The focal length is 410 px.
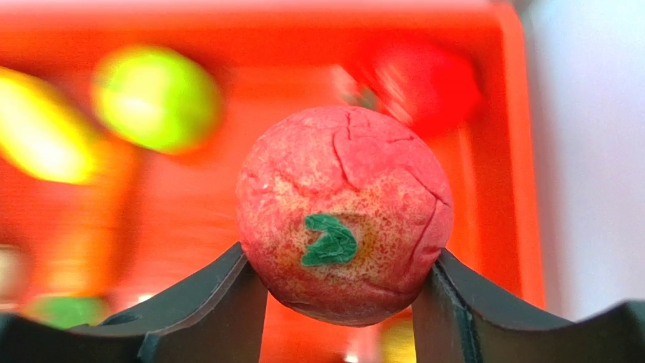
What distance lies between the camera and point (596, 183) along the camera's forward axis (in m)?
0.23

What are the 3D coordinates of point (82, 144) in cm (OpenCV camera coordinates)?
(-18.7, -2.8, 32.6)

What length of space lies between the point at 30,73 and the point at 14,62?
0.01m

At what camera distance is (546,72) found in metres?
0.29

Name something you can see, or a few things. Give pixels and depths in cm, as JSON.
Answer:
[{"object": "red apple", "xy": [346, 214], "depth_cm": 9.5}]

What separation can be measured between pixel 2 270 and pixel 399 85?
32.5 centimetres

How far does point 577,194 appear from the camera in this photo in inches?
9.92

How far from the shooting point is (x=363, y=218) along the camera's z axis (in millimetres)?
96

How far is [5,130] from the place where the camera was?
1.052 feet

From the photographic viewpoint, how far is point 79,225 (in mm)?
321

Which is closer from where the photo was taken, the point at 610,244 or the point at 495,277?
the point at 610,244

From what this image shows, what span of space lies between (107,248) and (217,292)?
26.8cm

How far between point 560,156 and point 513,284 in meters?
0.09

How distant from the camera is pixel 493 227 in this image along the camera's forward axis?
0.30m

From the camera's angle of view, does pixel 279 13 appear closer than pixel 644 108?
No

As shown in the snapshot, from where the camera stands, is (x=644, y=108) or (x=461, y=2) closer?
(x=644, y=108)

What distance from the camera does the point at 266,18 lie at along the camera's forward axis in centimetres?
29.2

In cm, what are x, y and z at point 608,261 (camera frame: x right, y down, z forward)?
(16.2, 4.5, 22.3)
